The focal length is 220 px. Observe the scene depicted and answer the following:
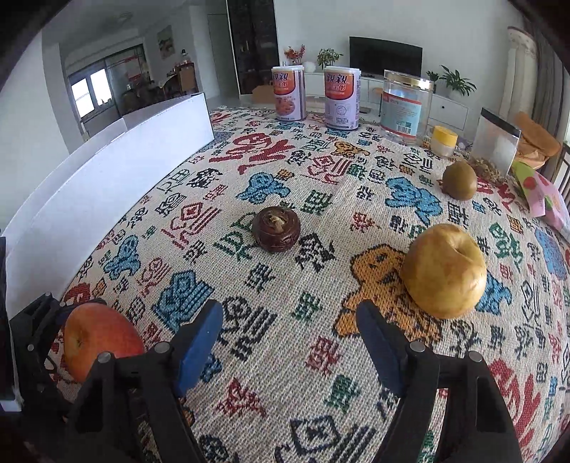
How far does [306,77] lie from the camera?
217.2 centimetres

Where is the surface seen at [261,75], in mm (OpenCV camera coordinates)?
(-381, -2433, 2443)

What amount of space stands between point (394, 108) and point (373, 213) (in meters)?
0.223

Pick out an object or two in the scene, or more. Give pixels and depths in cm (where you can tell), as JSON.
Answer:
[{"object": "yellow pear", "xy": [445, 271], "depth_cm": 10.1}, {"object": "clear jar", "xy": [406, 107]}, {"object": "white box wall", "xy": [107, 185], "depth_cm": 19.9}, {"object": "kiwi", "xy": [460, 180], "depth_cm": 18.7}, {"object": "apple", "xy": [100, 338]}, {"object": "dark brown round fruit", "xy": [276, 230], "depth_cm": 16.7}]

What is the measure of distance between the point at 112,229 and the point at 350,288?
0.293 meters

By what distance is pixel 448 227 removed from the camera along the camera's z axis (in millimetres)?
118

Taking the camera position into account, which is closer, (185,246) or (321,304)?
(321,304)

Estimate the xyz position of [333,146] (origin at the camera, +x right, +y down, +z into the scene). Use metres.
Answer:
(0.069, -0.149, 0.303)

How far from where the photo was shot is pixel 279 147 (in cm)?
31.1

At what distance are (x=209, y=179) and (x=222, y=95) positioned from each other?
165.74 inches

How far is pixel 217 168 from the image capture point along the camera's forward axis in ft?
0.924

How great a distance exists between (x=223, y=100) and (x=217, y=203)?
12.233 feet

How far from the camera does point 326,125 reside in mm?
359

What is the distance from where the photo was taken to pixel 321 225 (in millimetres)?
192

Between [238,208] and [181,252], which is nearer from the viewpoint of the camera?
[181,252]

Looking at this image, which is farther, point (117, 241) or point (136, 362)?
point (117, 241)

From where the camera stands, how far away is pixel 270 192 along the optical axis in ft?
0.764

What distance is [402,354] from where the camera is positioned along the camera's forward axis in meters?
0.066
